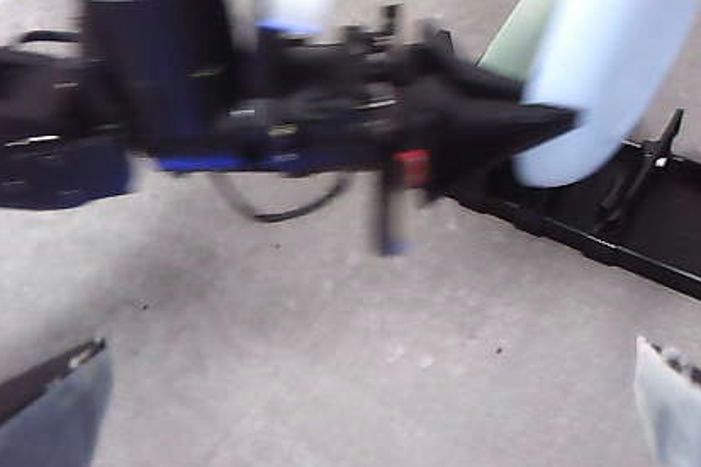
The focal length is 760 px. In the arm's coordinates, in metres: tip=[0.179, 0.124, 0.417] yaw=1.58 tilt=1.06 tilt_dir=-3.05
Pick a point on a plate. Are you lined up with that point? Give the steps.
Plate: at (623, 21)
Spot straight below the gripper: below the picture
Gap right in the picture ≈ 0.096 m
Gap up in the picture ≈ 0.241 m
Picture right, in the arm's axes = (cos(yaw), sin(yaw)) = (cos(1.58), sin(1.58)) = (-0.009, 1.000)
Picture up, in the arm's axes = (-sin(yaw), cos(yaw)) = (-1.000, -0.009)
Move = gap right × picture right + gap up × picture up = 0.096 × (-0.009, 1.000) + 0.241 × (-1.000, -0.009) = (-0.242, 0.094) m
Target = tip + move = (0.179, 0.124) + (-0.242, 0.094) = (-0.063, 0.218) m
Distance to move = √((-0.242)² + 0.094²) = 0.260 m
Lined up (within 0.02 m)? 0.260 ≥ 0.02, so no
